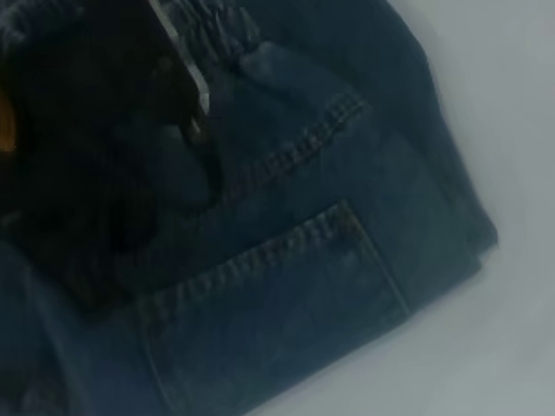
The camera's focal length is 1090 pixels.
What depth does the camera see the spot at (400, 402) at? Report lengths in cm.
54 centimeters.
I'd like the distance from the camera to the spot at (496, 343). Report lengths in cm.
Looks like 54 centimeters.
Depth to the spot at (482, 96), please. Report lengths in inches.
Approximately 23 inches.
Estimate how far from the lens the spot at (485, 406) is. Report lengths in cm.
Somewhere near 53 centimeters.
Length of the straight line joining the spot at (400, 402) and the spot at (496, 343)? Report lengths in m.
The distance is about 0.06 meters.
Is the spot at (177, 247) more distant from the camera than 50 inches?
no
